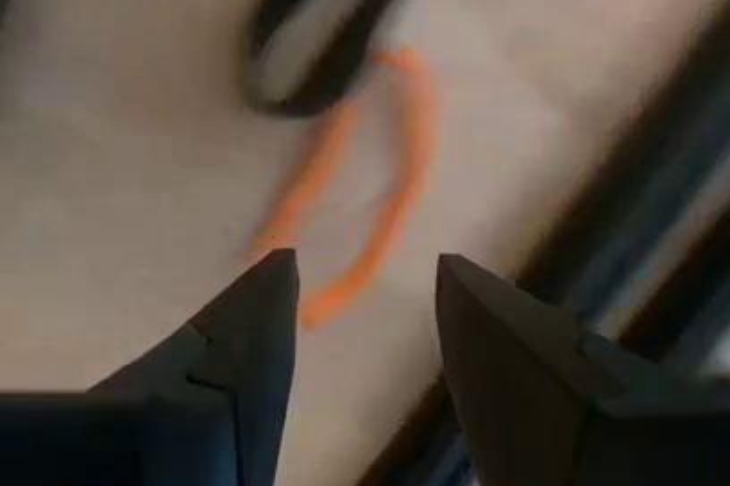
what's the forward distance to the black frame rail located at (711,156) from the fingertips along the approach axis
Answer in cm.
roughly 5 centimeters
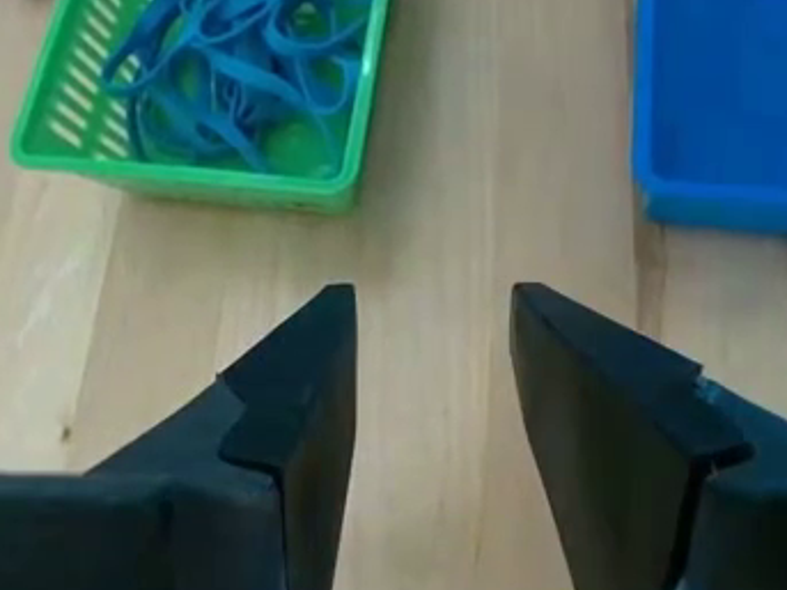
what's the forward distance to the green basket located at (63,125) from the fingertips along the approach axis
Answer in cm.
roughly 15 centimeters
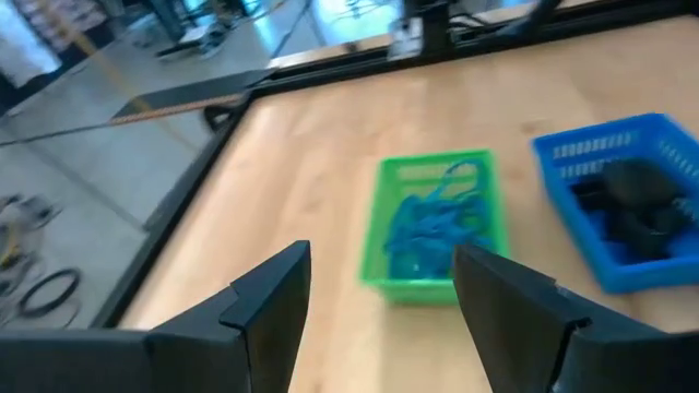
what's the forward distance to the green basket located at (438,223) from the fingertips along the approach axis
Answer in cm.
roughly 20 centimeters
